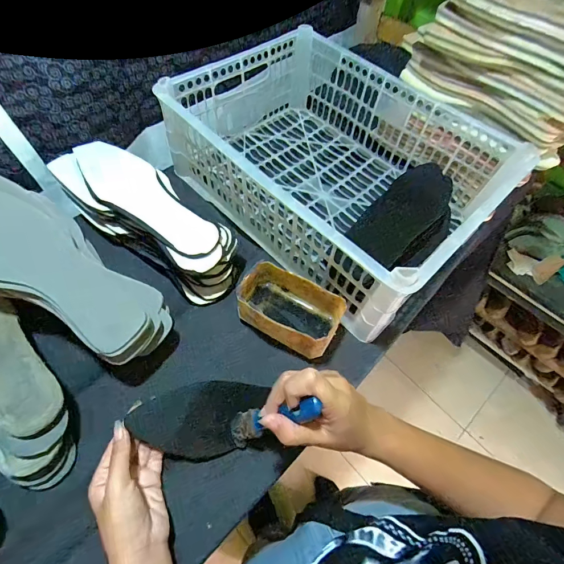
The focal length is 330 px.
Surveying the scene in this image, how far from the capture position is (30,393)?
327mm

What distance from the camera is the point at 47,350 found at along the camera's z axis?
37.9cm

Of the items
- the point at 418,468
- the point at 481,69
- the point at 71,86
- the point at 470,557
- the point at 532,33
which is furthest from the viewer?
the point at 71,86

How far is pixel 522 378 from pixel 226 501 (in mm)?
1428

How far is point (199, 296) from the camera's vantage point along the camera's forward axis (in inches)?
17.63

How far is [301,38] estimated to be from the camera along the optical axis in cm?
56.0

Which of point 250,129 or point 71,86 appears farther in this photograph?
point 250,129

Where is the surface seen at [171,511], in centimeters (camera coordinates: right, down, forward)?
(-11.1, 23.0, 33.0)

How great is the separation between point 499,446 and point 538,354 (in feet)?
1.468

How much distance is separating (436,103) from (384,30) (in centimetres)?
60.3

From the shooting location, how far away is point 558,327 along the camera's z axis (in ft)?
2.669

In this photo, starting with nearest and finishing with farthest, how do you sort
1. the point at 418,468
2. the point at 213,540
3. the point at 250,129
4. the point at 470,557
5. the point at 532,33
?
the point at 470,557 < the point at 418,468 < the point at 213,540 < the point at 532,33 < the point at 250,129

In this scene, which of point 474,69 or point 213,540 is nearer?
point 213,540

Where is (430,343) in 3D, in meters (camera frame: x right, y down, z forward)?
(0.636, 0.261, 1.405)

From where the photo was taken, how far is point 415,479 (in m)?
0.291

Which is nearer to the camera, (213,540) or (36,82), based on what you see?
(213,540)

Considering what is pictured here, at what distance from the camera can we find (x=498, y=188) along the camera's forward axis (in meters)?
0.384

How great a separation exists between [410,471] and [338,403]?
0.116m

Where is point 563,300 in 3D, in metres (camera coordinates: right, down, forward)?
(0.691, 0.046, 0.809)

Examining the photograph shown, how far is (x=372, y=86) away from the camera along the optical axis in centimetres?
52.9

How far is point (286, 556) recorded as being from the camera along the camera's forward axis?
0.356 metres

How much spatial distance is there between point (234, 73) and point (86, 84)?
0.236 metres

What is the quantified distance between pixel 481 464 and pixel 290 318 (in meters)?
0.258
